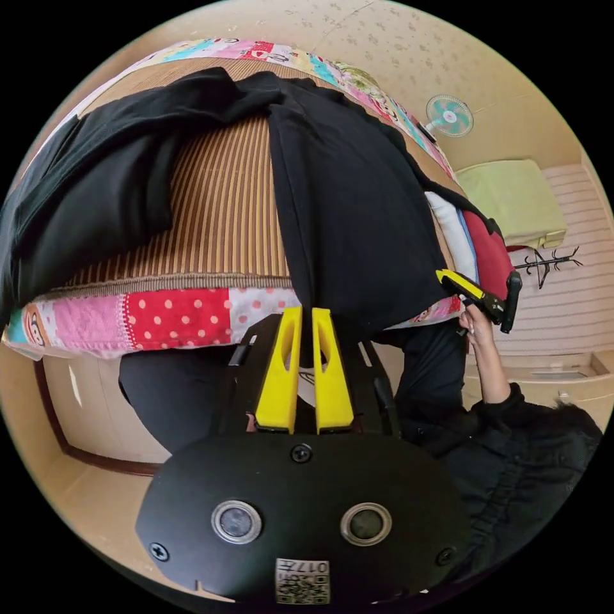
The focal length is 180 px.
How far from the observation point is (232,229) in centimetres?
21.6

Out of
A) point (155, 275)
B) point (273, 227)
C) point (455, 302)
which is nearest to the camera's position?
point (155, 275)

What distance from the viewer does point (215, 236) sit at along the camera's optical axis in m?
0.21

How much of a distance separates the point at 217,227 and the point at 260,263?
0.08m

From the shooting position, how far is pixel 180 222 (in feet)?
0.61

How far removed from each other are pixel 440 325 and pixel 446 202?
50.5 centimetres

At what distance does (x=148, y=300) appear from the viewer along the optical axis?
170mm

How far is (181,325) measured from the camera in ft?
0.65

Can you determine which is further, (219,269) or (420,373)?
(420,373)

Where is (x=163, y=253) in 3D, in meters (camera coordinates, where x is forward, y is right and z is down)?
(0.176, -0.186, -0.076)

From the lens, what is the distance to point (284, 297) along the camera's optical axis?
0.26 metres

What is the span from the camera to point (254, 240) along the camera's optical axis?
229 millimetres

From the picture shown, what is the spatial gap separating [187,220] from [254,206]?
0.326 feet

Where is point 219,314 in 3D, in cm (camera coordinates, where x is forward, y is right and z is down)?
(21.7, -11.7, 0.1)

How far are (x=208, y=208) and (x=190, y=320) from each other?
0.504ft

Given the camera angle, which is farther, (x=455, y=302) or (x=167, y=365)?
(x=455, y=302)

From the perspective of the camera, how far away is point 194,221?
194 millimetres

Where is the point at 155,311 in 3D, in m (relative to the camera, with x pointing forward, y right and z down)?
(0.177, -0.194, -0.003)

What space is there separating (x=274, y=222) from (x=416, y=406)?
2.175 feet

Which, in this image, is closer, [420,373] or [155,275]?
[155,275]

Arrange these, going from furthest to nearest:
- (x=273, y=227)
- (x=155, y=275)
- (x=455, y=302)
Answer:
(x=455, y=302) → (x=273, y=227) → (x=155, y=275)

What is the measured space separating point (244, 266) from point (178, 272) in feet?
0.28

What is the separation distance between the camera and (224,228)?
0.21 m
